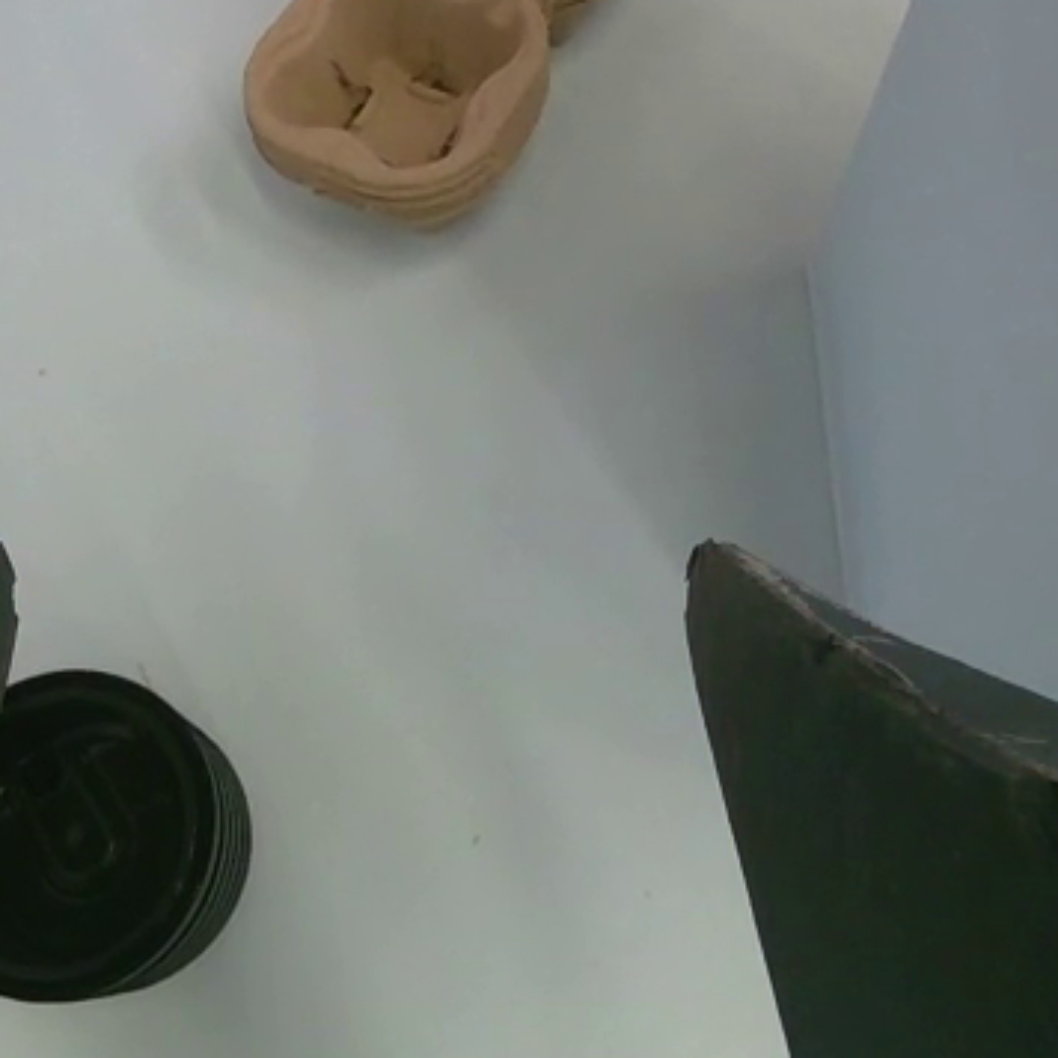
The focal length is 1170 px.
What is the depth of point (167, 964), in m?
0.34
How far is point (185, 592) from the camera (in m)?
0.42
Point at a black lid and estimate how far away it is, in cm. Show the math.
Position in the image: (105, 848)
Edge pixels: (71, 999), (148, 690)
Span in the image = √((148 − 71)² + (999 − 690)²) = 318 px
Actual span ≈ 8.3 cm
Depth = focal length × actual span / span in the image = 1170 × 8.3 / 318 = 30.5 cm
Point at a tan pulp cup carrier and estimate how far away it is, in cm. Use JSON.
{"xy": [396, 81], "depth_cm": 48.0}
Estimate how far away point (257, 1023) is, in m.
0.36
